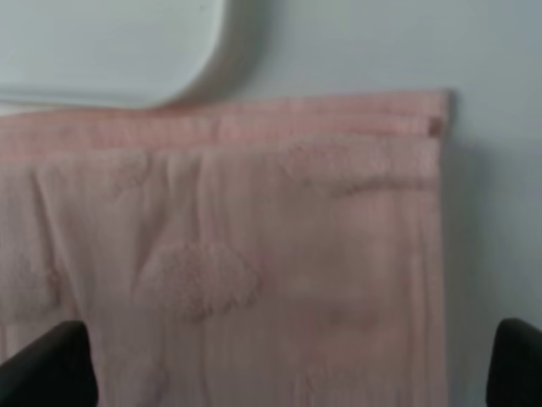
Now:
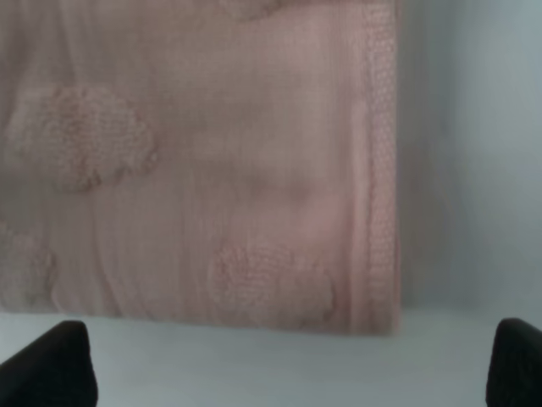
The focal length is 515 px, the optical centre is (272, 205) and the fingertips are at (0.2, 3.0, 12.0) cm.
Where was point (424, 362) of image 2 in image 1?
out of view
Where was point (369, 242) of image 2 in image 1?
[426, 361]
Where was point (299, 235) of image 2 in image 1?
[370, 355]
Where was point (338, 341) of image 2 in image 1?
out of view
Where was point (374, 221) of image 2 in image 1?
[430, 344]
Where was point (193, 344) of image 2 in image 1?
out of view
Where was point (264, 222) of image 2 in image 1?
[341, 344]
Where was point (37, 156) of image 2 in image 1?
[164, 293]
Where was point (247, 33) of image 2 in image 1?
[333, 207]
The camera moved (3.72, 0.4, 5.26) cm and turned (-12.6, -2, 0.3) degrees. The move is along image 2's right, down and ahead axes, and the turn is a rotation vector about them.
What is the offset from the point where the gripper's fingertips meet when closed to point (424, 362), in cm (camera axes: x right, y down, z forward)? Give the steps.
Same point in image 1: out of view, so can't triangulate
Depth ≈ 16.3 cm
Right of the camera = (x − centre x) × depth / focal length = (424 − 272) × 16.3 / 515 = 4.8 cm
Down from the camera = (y − centre y) × depth / focal length = (362 − 205) × 16.3 / 515 = 5.0 cm
Offset = (right, down, depth) − fingertips = (4.8, 5.0, 16.3) − (0.2, 3.0, 12.0) = (4.6, 2.0, 4.3) cm
Between the fingers? no
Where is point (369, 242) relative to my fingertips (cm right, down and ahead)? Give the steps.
Same point in image 1: (426, 361)
Lens distortion: small
With the camera's turn undone = (426, 361) rotated by (12.6, 2, -0.3) degrees = (440, 243)
Shift in x = 440 − 369 = 71 px
Pixels from centre = 440 − 272 = 168 px
Depth = (focal length × move right − pixels from centre × move ahead) / shift = (515 × 3.72 − 168 × 5.26) / 71 = (1915.8 − 883.68) / 71 = 1032.12 / 71 = 14.5 cm
Right of the camera = (x − centre x) × depth / focal length = (369 − 272) × 14.5 / 515 = 2.7 cm
Down from the camera = (y − centre y) × depth / focal length = (242 − 205) × 14.5 / 515 = 1.0 cm
Offset = (right, down, depth) − fingertips = (2.7, 1.0, 14.5) − (0.2, 3.0, 12.0) = (2.5, -2.0, 2.5) cm
Between the fingers? no
